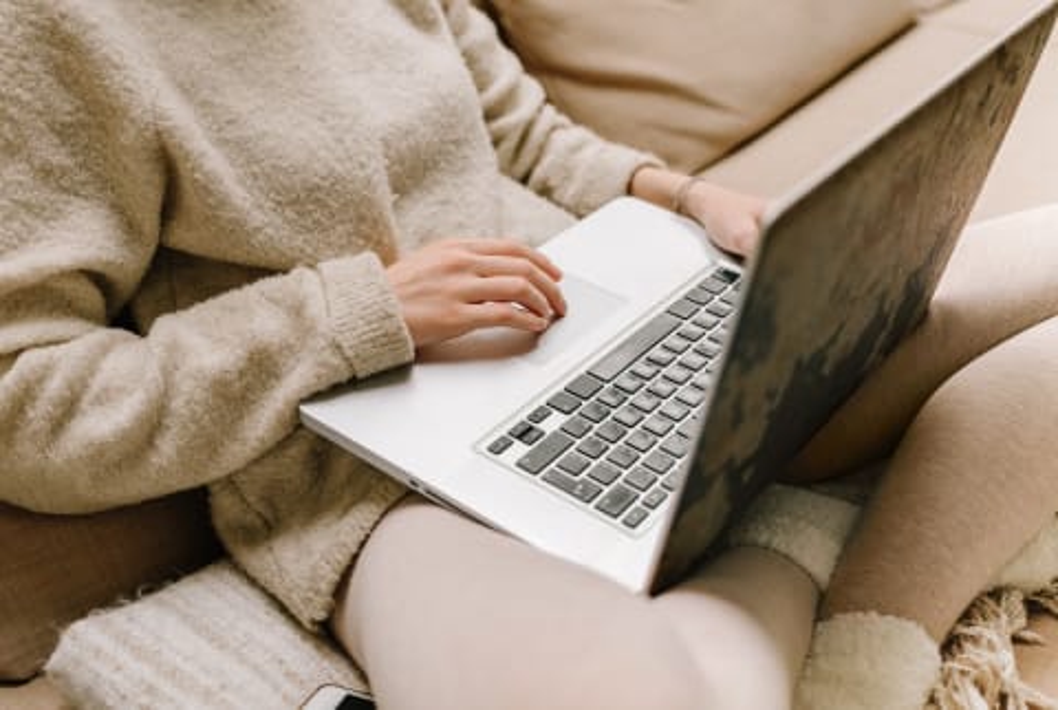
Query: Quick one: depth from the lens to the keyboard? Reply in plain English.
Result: Along the camera's viewing axis, the keyboard is 39.6 inches out.
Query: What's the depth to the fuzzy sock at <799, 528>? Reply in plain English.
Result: Along the camera's viewing axis, the fuzzy sock at <799, 528> is 40.3 inches out.
